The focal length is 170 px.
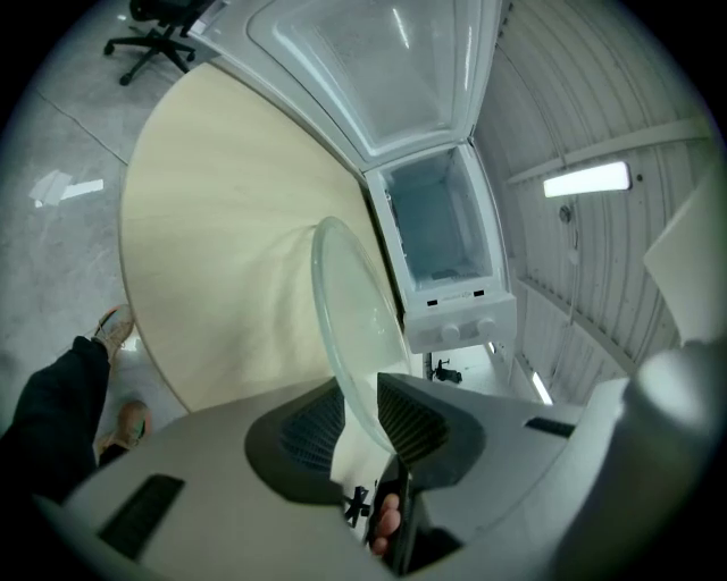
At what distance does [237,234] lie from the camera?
0.085 metres

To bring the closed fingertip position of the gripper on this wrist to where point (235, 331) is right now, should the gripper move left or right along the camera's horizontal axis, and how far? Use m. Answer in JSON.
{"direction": "left", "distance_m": 0.074}

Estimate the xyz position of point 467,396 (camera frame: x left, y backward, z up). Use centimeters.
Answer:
(-4.6, -6.1, -4.6)

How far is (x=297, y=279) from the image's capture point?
0.417ft

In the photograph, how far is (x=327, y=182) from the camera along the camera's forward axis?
20.7 cm

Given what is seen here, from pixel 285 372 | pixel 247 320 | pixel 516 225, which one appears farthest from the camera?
pixel 516 225

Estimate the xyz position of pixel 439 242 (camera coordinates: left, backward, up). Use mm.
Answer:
(-262, -548, 172)

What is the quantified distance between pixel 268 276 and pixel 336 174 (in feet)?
0.755

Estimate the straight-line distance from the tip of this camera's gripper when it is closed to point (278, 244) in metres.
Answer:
0.112

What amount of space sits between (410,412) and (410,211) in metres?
0.595

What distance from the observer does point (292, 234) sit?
0.130 metres

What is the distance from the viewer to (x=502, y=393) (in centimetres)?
328.1

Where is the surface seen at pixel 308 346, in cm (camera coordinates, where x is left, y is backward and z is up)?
(4.2, -12.5, -4.2)

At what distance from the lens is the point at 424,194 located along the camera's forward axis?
517 mm

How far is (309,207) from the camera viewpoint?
0.159m

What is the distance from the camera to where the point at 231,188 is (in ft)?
0.266

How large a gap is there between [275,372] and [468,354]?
5.765 meters

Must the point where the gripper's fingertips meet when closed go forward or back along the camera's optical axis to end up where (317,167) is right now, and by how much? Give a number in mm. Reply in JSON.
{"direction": "forward", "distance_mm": 78}

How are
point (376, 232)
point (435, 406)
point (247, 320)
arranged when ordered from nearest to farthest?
point (435, 406) → point (247, 320) → point (376, 232)

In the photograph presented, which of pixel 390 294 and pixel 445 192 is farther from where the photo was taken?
pixel 445 192

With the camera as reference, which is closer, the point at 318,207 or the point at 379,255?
the point at 318,207

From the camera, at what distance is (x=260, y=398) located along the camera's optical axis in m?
0.094

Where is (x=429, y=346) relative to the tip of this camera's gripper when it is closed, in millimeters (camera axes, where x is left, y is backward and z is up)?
(-143, -251, -70)

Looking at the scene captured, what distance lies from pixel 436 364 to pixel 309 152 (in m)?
5.659

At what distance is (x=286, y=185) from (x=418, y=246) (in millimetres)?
511

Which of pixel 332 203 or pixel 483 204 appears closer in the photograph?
pixel 332 203

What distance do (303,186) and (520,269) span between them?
397.7cm
